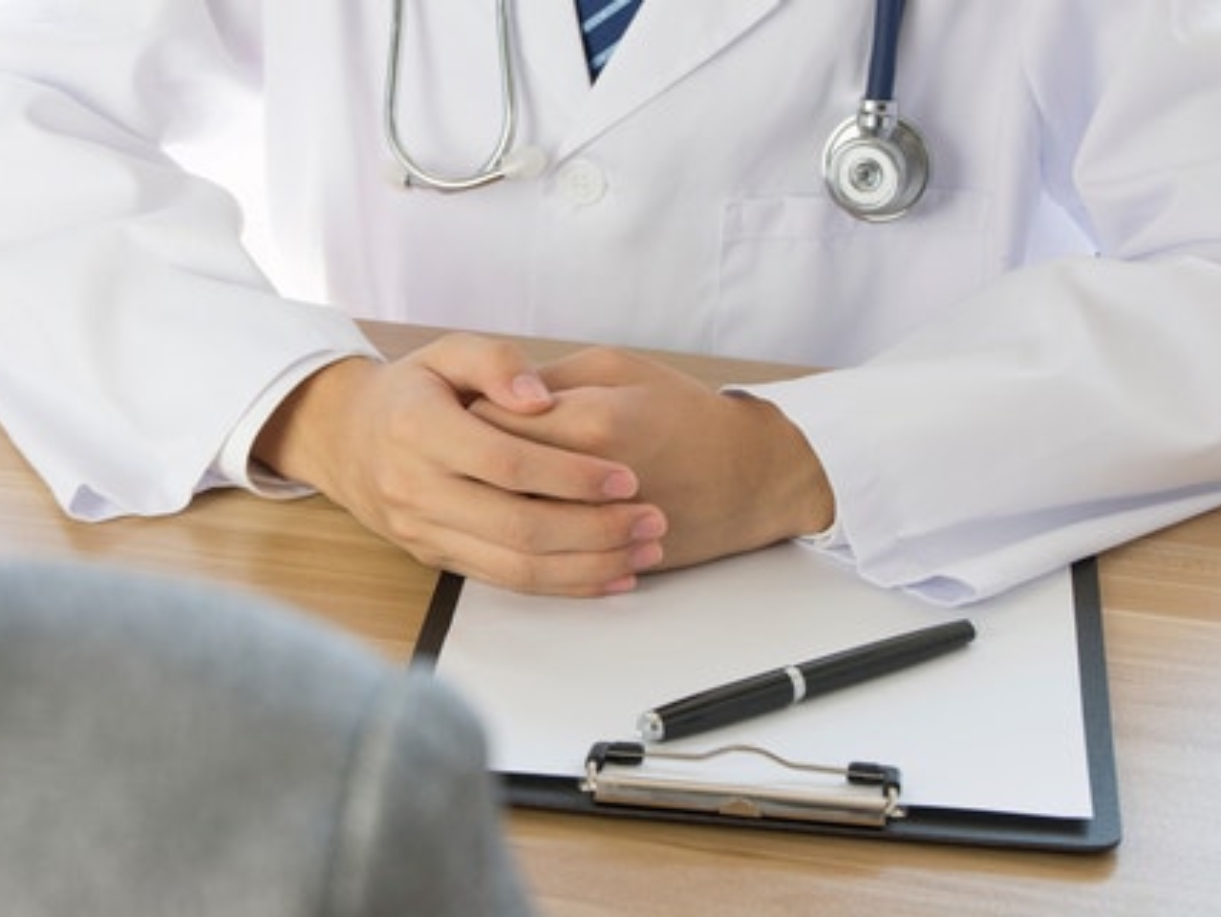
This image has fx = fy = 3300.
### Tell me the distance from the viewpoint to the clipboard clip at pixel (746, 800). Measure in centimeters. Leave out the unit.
105.0

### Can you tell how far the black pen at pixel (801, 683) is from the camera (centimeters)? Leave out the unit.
110.6

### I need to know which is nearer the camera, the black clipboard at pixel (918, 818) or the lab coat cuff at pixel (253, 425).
black clipboard

